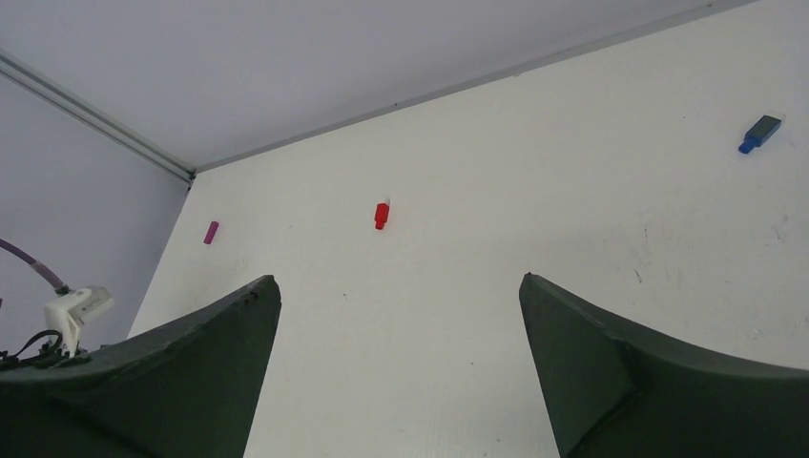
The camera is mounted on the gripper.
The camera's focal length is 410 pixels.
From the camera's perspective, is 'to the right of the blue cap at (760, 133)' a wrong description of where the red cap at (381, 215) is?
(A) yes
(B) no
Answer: (A) yes
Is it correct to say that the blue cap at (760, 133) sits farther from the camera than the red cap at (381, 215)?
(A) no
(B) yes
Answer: (A) no
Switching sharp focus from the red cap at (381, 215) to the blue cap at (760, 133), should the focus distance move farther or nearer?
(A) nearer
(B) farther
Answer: (A) nearer
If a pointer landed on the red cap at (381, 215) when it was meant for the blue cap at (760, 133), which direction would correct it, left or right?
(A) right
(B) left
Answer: (A) right
